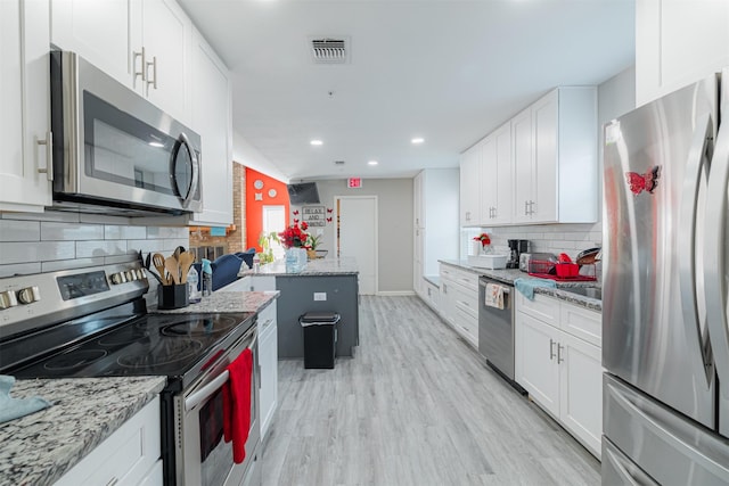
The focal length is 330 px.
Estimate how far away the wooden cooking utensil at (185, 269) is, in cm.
181.3
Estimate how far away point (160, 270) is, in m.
1.731
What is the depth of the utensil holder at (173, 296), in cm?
177.1
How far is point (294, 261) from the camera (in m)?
3.823
